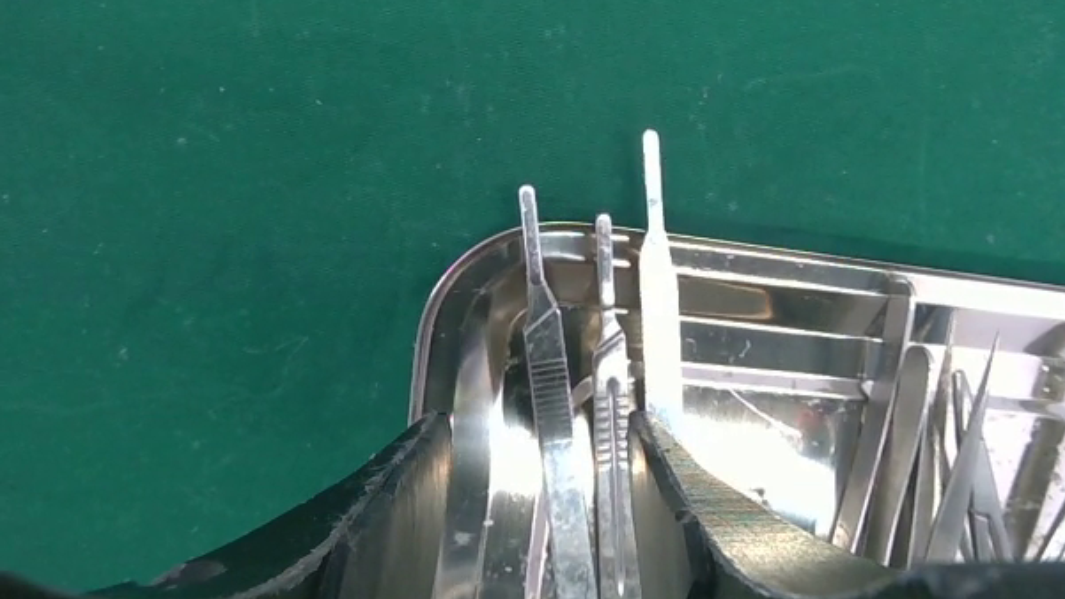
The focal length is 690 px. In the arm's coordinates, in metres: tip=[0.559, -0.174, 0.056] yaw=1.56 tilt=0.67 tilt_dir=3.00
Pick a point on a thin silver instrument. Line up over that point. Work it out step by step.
Thin silver instrument: at (569, 513)
Going straight down, the gripper lands at: (533, 382)
Gap right in the image ≈ 0.009 m
Gap up in the image ≈ -0.037 m
Image right, in the arm's axes = (cos(yaw), sin(yaw)) = (cos(1.56), sin(1.56)) = (0.011, 1.000)
Image up, in the arm's axes = (-sin(yaw), cos(yaw)) = (-1.000, 0.011)
Move = gap right × image right + gap up × image up = 0.009 × (0.011, 1.000) + (-0.037) × (-1.000, 0.011) = (0.037, 0.009) m
Target = tip + move = (0.559, -0.174) + (0.037, 0.009) = (0.596, -0.165) m
Length of the move = √(0.037² + 0.009²) = 0.038 m
Lined up already (within 0.02 m)? 0.038 ≥ 0.02, so no
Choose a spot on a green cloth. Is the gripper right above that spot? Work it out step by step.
Green cloth: at (286, 89)
Going straight down, the gripper lands at: (533, 382)
Gap right in the image ≈ -0.057 m
Gap up in the image ≈ 0.070 m
Image right, in the arm's axes = (cos(yaw), sin(yaw)) = (cos(1.56), sin(1.56)) = (0.011, 1.000)
Image up, in the arm's axes = (-sin(yaw), cos(yaw)) = (-1.000, 0.011)
Move = gap right × image right + gap up × image up = -0.057 × (0.011, 1.000) + 0.070 × (-1.000, 0.011) = (-0.071, -0.056) m
Target = tip + move = (0.559, -0.174) + (-0.071, -0.056) = (0.488, -0.230) m
Length of the move = √((-0.071)² + (-0.056)²) = 0.090 m
Lined up (within 0.02 m)? 0.090 ≥ 0.02, so no
